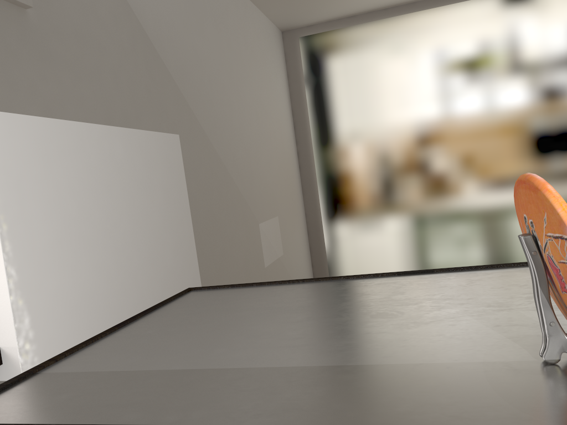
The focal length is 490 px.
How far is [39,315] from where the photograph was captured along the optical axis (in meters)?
1.38

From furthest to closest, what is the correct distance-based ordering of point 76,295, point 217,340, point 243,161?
point 243,161
point 76,295
point 217,340

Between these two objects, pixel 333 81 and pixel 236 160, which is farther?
pixel 333 81

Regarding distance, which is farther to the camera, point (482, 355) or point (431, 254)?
point (431, 254)

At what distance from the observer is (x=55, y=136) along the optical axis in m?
1.52

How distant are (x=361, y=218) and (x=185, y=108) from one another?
2.39m

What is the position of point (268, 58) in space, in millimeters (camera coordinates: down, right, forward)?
(-1247, -119, 3971)

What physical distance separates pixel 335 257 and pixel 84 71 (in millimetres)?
3178

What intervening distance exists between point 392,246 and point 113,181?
3.06m

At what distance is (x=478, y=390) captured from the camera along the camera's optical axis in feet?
1.50

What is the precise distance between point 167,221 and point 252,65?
1.82 m

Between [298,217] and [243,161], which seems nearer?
[243,161]

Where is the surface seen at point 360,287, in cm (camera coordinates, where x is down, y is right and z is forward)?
(14, 15, 95)

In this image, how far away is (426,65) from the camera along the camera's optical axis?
416 cm

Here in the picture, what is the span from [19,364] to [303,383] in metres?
1.08

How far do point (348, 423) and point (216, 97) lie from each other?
2574 mm

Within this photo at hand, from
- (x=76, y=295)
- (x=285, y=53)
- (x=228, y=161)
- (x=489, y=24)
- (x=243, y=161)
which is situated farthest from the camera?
(x=285, y=53)

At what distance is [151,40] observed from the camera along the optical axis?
7.12ft

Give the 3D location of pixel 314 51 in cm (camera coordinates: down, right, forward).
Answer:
(-145, 28, 440)

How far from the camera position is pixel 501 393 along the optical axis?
1.46 ft

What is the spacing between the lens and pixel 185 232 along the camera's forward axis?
2.27 metres

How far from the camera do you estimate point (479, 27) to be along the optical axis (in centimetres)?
403

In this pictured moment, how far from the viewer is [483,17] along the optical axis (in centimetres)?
402
